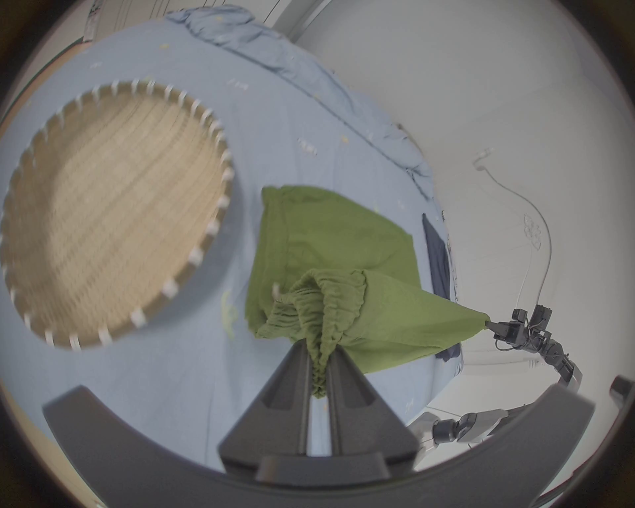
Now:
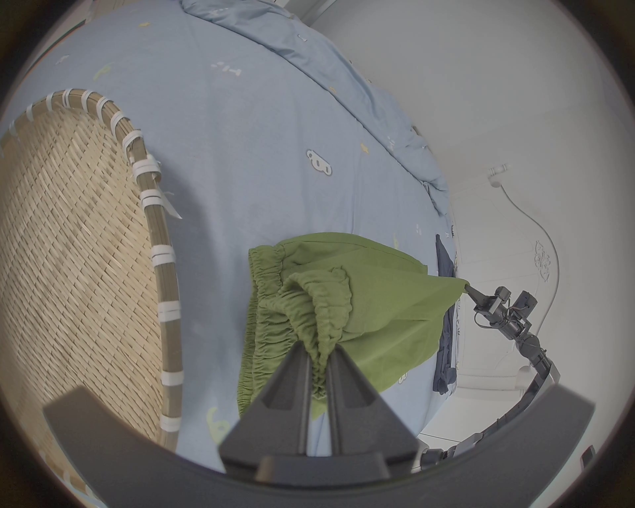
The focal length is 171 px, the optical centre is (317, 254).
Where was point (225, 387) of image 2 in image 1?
[239, 273]
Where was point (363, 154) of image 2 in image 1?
[344, 143]
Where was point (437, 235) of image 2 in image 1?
[423, 214]
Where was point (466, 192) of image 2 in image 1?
[453, 179]
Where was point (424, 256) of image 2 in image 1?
[408, 226]
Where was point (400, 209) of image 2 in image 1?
[380, 185]
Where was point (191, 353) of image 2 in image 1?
[220, 243]
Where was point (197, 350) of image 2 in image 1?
[224, 242]
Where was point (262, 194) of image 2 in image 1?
[269, 161]
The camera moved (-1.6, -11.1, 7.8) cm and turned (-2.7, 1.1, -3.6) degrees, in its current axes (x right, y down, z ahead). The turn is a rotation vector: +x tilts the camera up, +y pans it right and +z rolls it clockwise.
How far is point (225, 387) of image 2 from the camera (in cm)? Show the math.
Match in image 1: (239, 273)
Lens distortion: too large to triangulate
Estimated depth ≈ 11.8 cm
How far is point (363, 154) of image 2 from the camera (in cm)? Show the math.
Match in image 1: (344, 143)
Lens distortion: too large to triangulate
Estimated depth ≈ 35.4 cm
